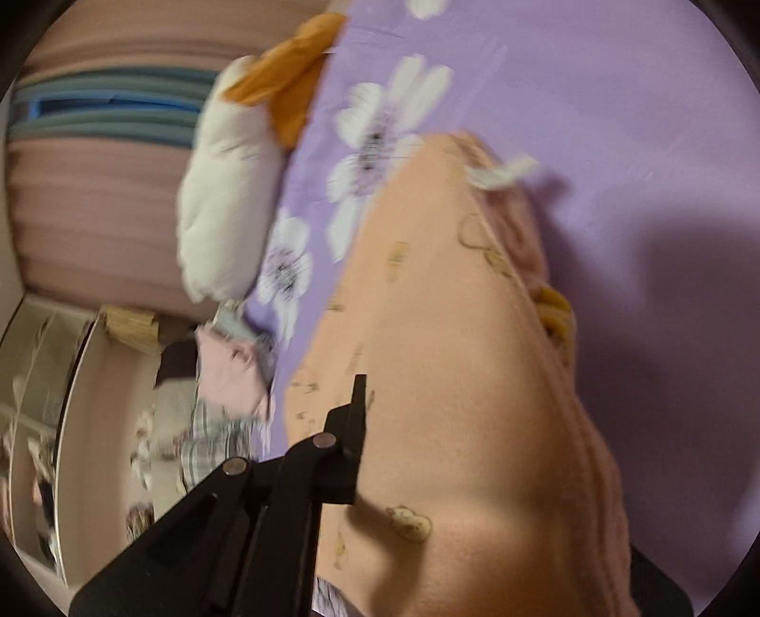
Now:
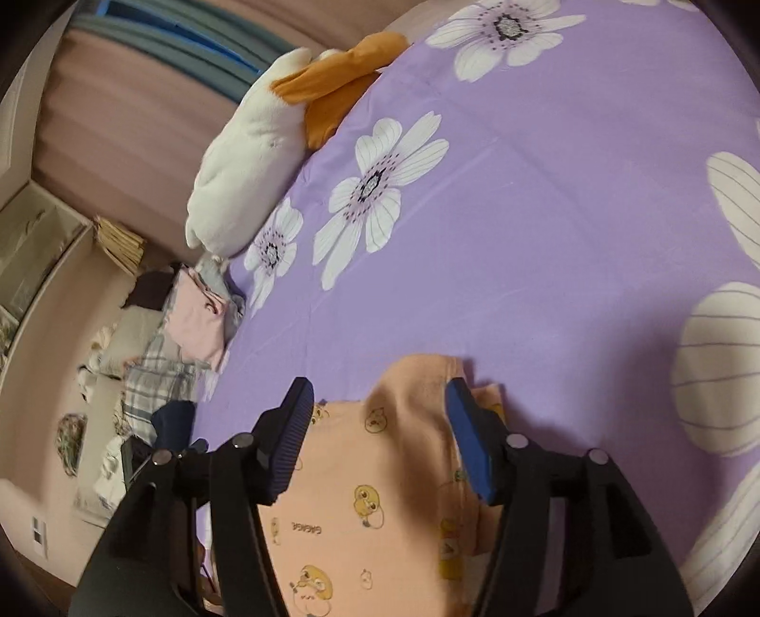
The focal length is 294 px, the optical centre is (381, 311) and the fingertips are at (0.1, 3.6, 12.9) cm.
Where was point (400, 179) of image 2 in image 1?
[409, 123]
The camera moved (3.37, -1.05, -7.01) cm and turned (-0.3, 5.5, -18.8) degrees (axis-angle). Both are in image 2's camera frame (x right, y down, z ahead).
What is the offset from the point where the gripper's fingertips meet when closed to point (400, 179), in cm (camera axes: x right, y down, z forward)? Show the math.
Same point in image 1: (409, 123)
Lens distortion: too large to triangulate
Estimated depth ≈ 28.5 cm
Right of the camera ≈ 2.0 cm
Down from the camera ≈ -13.9 cm
Offset = (right, down, depth) - fingertips = (2.0, -13.9, 28.5) - (0.1, 3.6, 12.9) = (1.9, -17.5, 15.6) cm
Between the fingers? no
